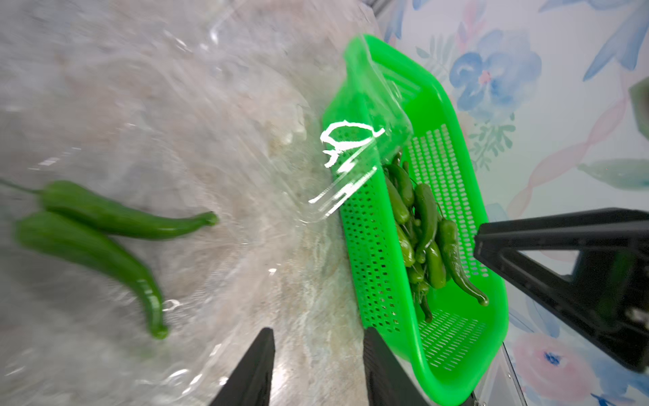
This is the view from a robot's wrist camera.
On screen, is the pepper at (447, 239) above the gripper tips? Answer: Yes.
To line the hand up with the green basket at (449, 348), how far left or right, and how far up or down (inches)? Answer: 6.2 inches right and 7.1 inches down in the end effector's frame.
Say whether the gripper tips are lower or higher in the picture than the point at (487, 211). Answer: The gripper tips are lower in the picture.
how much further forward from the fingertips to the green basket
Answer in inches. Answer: Still 4.3 inches.
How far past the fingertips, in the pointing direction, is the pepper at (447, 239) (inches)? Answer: Looks like 6.7 inches.
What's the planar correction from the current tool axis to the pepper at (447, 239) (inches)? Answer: The sideways and vertical offset from the gripper's axis to the pepper at (447, 239) is 6.2 inches right and 2.8 inches down.
